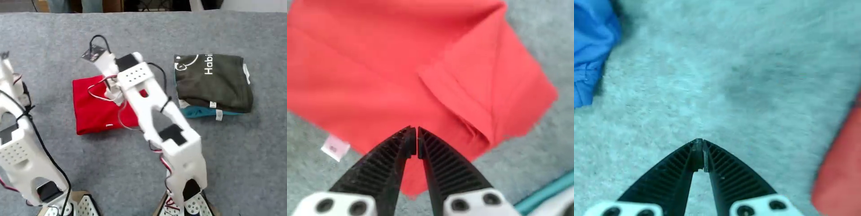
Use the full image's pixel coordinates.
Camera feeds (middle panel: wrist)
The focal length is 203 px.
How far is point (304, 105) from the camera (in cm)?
16.7
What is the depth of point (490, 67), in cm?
15.8
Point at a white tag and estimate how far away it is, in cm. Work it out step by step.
Position in the image: (334, 147)
Opposite edges: (325, 140), (345, 154)
Size in pixels = √((345 − 325)² + (154 − 140)²) = 24 px
Physical size ≈ 2.2 cm
Distance = focal length × physical size ÷ size in pixels = 203 × 2.2 ÷ 24 = 18.6 cm
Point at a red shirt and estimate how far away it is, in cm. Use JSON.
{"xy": [399, 67], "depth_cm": 15.9}
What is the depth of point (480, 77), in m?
0.16
